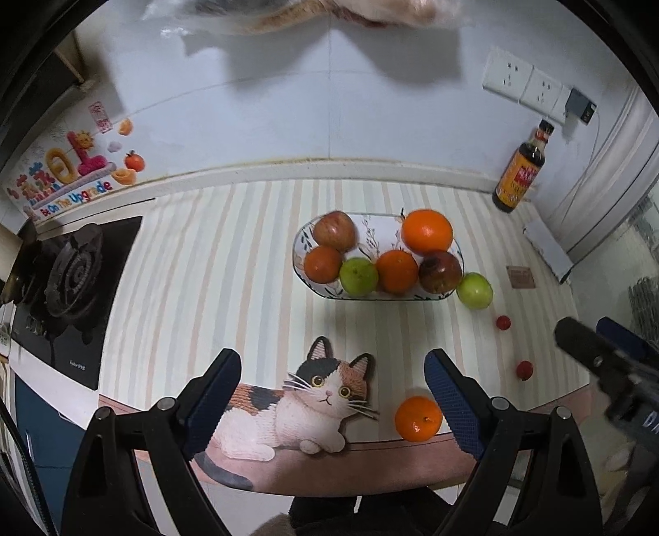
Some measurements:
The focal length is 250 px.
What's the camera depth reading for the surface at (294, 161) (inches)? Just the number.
18.2
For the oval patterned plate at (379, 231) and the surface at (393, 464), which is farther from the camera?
oval patterned plate at (379, 231)
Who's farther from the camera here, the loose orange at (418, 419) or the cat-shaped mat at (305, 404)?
cat-shaped mat
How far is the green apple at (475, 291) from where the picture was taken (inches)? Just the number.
13.2
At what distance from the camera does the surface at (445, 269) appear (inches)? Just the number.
12.7
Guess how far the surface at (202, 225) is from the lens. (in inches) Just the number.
17.4
